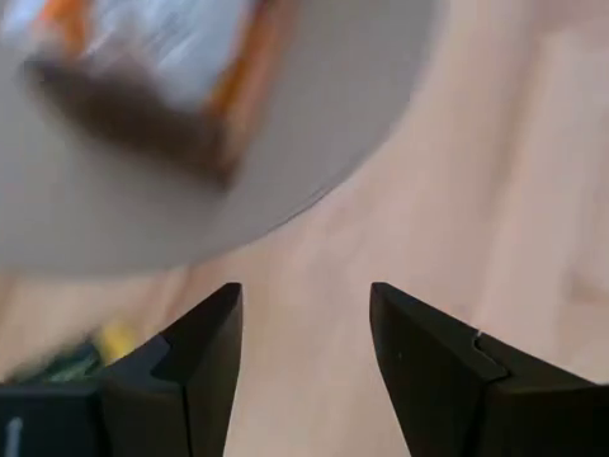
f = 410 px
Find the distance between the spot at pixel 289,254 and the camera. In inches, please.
It's roughly 7.8 inches from the lens.
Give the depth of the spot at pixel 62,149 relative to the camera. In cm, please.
The camera is 18.2 centimeters from the spot at pixel 62,149.
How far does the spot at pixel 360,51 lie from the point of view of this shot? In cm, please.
Depth: 22.5 centimeters.
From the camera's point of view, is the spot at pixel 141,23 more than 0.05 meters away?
Yes.
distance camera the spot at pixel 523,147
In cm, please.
It's about 23.7 centimeters away.
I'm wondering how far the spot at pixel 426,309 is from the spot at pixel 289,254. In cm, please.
11.5 centimeters or so.
